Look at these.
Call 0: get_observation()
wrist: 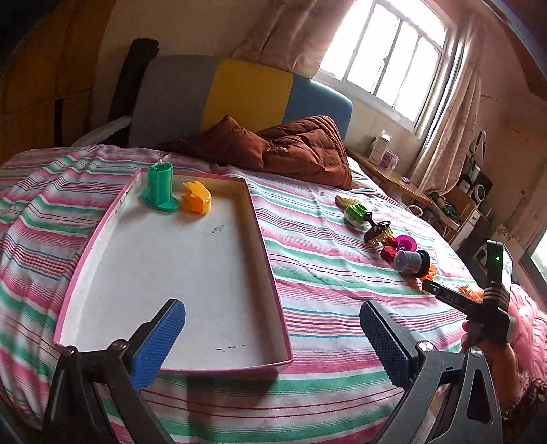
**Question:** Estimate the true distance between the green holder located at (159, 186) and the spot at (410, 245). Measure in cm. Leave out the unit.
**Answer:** 48.3

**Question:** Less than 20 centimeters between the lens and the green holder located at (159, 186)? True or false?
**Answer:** False.

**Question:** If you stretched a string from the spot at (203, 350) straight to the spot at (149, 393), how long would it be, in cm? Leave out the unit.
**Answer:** 6.2

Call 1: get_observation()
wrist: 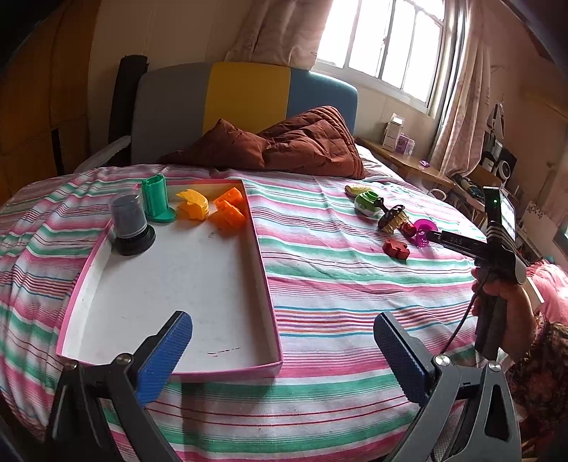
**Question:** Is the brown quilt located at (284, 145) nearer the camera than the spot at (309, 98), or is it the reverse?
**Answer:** brown quilt located at (284, 145)

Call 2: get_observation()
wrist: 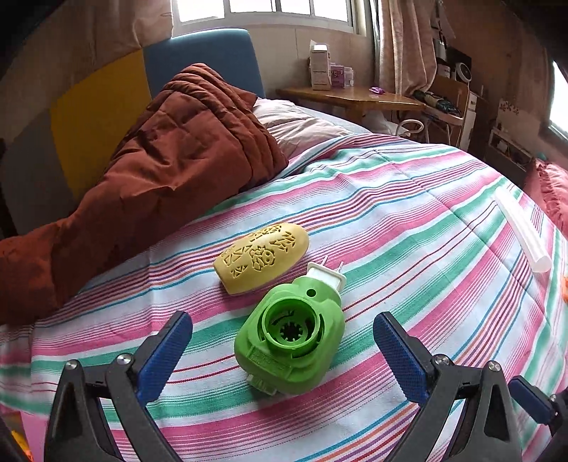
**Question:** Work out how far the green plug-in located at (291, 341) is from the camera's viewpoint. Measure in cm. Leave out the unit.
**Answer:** 9.6

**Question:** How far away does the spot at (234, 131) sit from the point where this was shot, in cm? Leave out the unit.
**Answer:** 23.2

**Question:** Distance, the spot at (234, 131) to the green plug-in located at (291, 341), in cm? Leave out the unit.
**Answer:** 23.7

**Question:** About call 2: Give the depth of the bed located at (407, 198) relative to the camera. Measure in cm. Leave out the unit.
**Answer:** 21.6

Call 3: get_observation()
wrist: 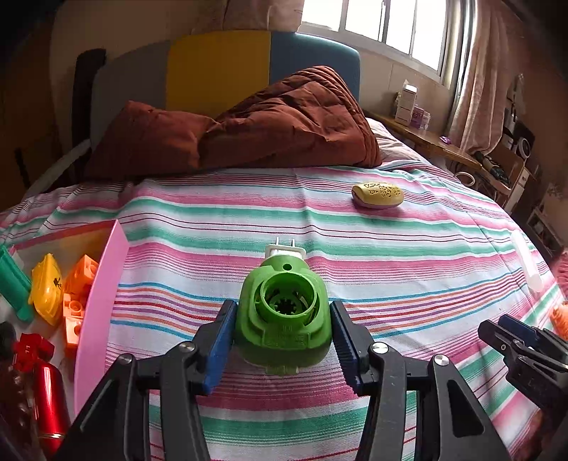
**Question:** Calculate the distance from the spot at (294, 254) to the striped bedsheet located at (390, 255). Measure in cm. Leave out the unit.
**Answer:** 10.8

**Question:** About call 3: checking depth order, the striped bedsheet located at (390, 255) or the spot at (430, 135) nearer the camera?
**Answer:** striped bedsheet located at (390, 255)

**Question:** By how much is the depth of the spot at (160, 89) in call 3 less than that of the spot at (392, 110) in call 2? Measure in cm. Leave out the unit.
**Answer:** 14.5

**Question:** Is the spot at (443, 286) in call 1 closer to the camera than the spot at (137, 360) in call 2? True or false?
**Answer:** False.

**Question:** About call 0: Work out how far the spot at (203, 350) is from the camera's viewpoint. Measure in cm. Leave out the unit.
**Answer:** 15.0

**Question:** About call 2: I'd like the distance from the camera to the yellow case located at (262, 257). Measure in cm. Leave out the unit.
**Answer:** 14.5

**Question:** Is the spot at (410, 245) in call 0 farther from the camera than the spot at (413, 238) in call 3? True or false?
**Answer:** True.

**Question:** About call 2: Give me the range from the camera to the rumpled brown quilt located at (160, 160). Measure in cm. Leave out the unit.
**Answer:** 20.4

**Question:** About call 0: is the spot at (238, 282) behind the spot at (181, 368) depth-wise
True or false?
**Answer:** True.

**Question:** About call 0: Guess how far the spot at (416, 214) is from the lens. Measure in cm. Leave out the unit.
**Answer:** 105.6

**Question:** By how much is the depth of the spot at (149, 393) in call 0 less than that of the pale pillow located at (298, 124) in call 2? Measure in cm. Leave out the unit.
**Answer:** 24.0

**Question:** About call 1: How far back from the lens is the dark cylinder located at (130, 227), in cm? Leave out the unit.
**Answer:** 20.5

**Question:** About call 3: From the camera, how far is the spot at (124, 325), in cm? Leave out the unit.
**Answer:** 10.7

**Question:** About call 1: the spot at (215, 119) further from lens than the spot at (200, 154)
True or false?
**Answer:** True.

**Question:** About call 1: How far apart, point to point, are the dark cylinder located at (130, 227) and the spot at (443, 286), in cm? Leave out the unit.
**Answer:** 45.1

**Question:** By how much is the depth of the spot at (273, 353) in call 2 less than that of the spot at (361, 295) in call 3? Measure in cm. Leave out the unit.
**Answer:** 6.1

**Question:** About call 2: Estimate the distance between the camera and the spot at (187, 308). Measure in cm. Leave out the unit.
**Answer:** 14.7

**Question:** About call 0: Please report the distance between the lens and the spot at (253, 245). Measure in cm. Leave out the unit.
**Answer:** 25.8

